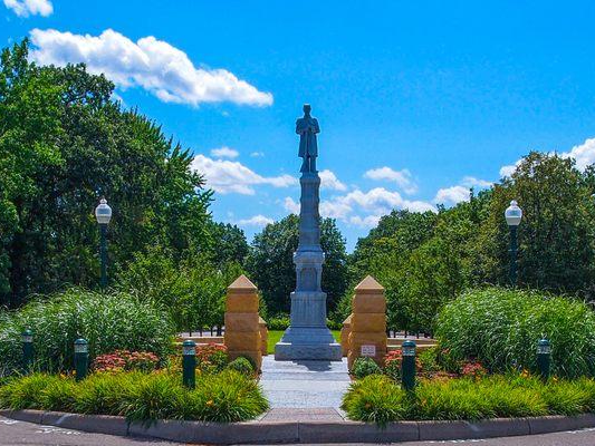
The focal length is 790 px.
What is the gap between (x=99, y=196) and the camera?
117ft

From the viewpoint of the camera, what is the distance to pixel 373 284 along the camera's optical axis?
686 inches

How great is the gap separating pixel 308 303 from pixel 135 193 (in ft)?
54.8

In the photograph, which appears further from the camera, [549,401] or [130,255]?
[130,255]

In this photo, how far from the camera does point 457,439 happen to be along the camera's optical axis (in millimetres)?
9961

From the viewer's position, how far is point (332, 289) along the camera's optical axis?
6747cm

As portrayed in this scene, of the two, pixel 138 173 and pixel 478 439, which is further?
pixel 138 173

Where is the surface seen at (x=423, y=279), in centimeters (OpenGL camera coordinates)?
(486, -217, -3052)

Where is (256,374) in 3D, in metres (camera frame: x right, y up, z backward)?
(-0.87, -3.19, -16.73)

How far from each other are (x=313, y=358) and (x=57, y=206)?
19410 millimetres

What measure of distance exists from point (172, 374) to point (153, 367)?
6.24 ft

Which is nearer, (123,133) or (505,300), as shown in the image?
(505,300)

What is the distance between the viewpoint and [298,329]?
72.7ft

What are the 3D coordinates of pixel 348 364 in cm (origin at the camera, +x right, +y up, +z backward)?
(119, -327, -1839)

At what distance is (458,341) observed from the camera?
14419mm

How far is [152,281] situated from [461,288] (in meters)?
11.6

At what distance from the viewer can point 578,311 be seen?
1382 cm

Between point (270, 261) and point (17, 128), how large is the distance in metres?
39.1

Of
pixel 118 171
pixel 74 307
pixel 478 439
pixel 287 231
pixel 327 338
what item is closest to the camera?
pixel 478 439

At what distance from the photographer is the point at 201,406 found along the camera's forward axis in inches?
398

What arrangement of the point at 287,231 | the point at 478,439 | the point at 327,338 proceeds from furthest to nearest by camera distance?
1. the point at 287,231
2. the point at 327,338
3. the point at 478,439

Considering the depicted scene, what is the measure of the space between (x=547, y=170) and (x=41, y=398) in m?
32.9

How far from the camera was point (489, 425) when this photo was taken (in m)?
10.2
